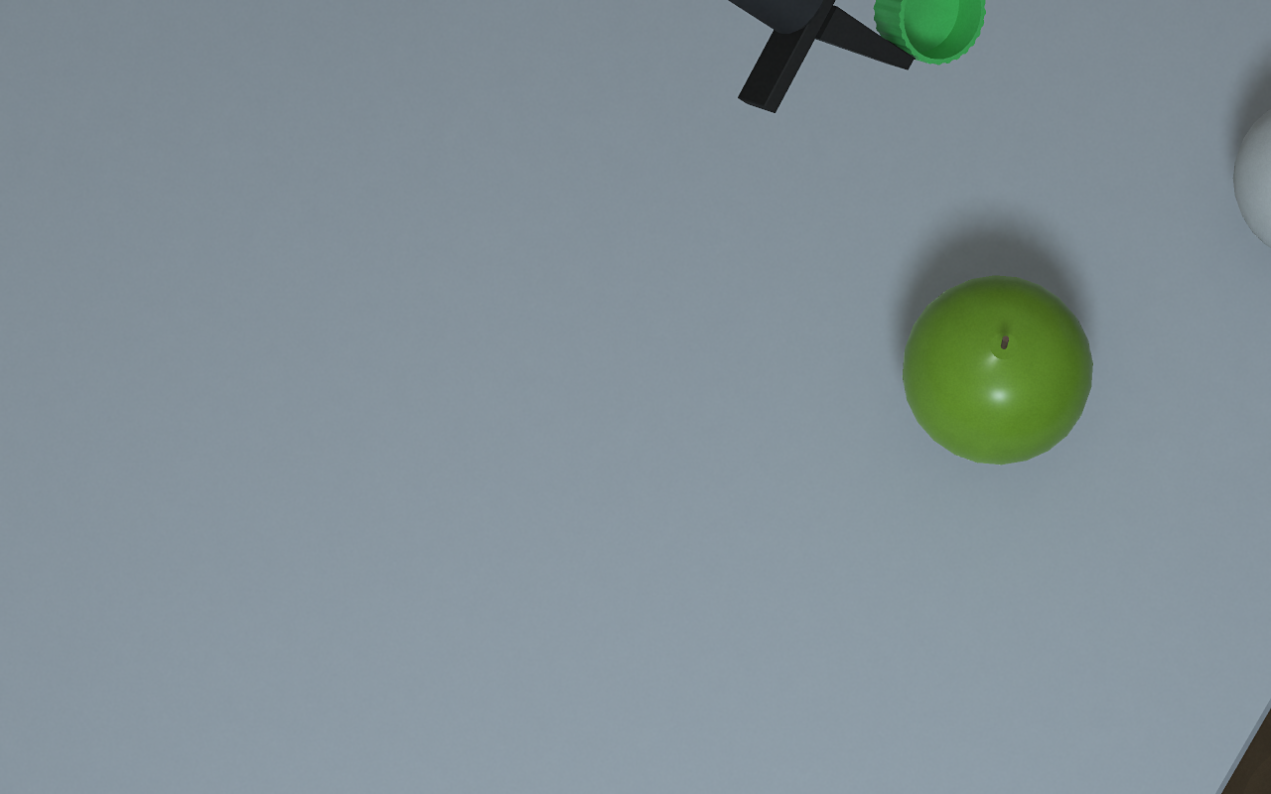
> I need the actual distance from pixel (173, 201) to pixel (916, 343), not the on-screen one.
1.0 feet
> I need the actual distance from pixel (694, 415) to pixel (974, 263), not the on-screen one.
0.4 feet
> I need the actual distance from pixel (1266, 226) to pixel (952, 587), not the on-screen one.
0.6 feet
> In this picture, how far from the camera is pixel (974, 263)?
5.8 feet
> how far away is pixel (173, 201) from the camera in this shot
5.8 feet
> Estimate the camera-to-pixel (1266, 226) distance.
5.7 feet
